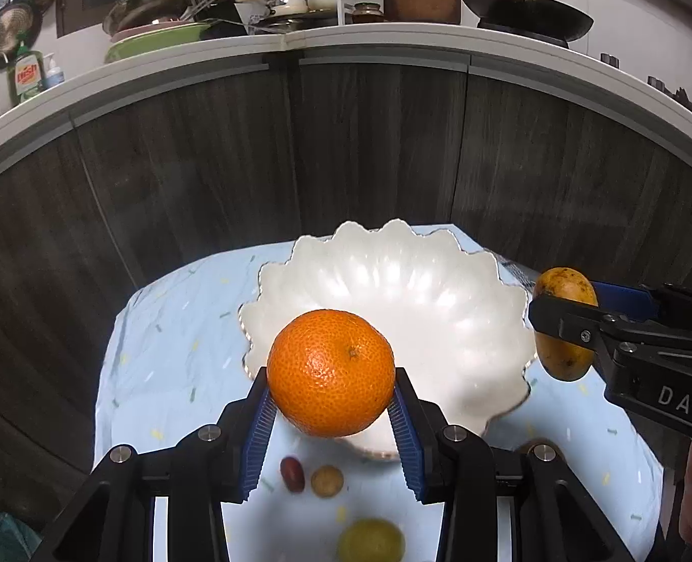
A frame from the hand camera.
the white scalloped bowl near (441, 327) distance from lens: 34 cm.
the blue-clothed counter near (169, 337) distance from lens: 32 cm.
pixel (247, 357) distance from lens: 24 cm.
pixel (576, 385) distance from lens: 26 cm.
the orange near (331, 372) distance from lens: 9 cm.
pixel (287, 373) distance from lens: 9 cm.
